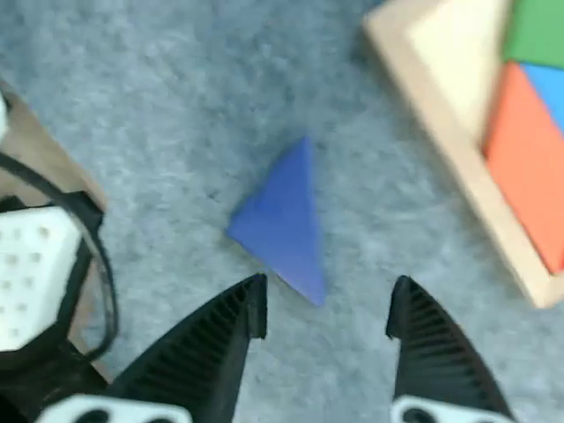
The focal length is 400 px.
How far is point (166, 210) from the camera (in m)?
0.15
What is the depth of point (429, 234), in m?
0.15
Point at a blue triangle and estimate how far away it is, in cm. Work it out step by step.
Pixel: (285, 219)
Opposite edges: (225, 230), (318, 220)
Size in pixels = sqrt((318 - 225)**2 + (230 - 220)**2) = 94 px
Real size ~ 3.6 cm
Depth = focal length * real size / size in pixels = 400 * 3.6 / 94 = 15.3 cm
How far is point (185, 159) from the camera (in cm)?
15.1
